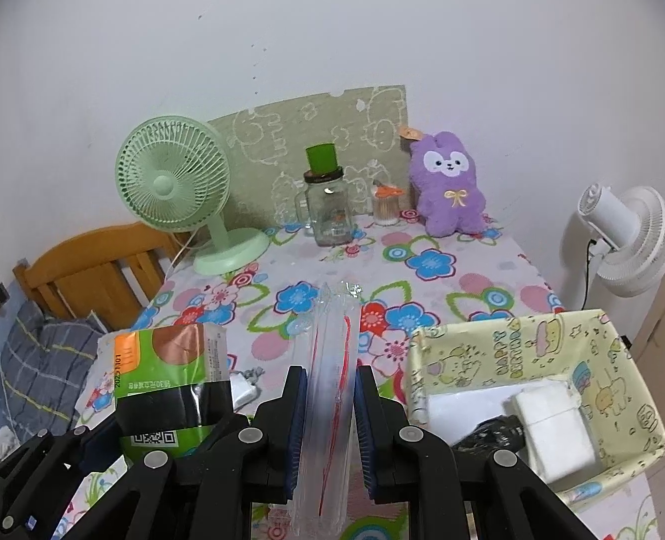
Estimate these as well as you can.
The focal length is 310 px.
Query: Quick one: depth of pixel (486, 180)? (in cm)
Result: 62.8 cm
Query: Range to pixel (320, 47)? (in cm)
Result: 49.9 cm
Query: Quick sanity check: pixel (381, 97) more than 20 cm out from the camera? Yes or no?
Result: yes
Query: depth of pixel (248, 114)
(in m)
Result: 0.580 m
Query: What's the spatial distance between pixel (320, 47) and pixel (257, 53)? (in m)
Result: 0.126 m
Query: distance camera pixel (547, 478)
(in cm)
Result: 14.8 cm
